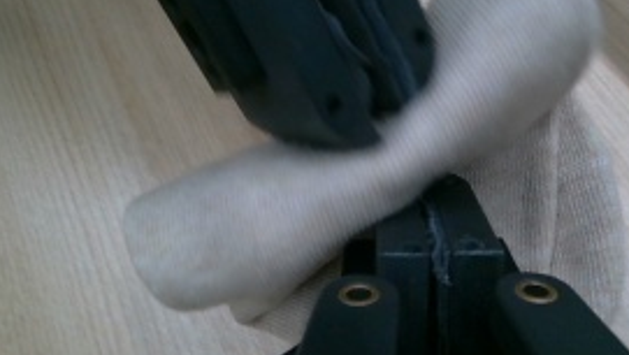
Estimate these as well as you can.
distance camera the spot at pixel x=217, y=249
I'd say 8.0 centimetres.
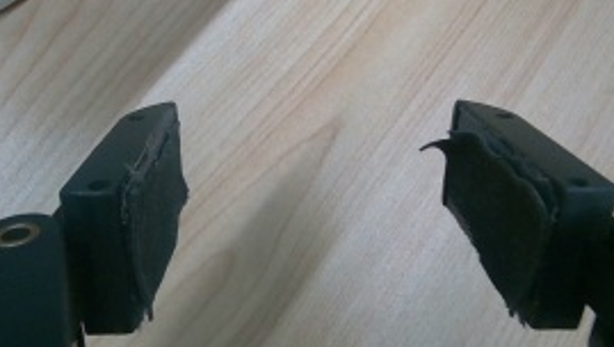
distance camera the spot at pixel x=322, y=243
I'd say 14.3 centimetres.
